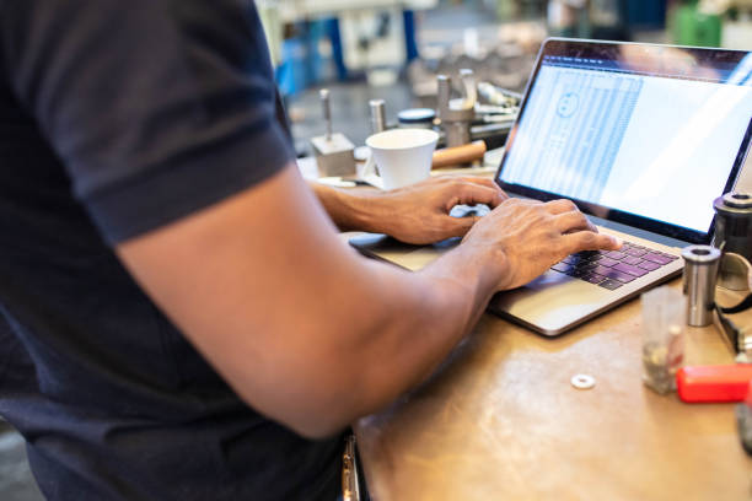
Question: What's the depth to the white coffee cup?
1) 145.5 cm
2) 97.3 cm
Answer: 1

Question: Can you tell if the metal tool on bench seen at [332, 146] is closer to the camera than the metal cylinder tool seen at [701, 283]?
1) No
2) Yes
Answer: 1

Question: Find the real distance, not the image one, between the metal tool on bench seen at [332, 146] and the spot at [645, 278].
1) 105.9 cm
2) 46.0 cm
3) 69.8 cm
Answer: 3

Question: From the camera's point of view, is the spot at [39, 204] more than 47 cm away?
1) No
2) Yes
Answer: 2

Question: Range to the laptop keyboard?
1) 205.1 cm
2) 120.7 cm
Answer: 2

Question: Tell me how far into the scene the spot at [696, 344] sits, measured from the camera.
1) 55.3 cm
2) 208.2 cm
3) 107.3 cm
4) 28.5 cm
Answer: 3

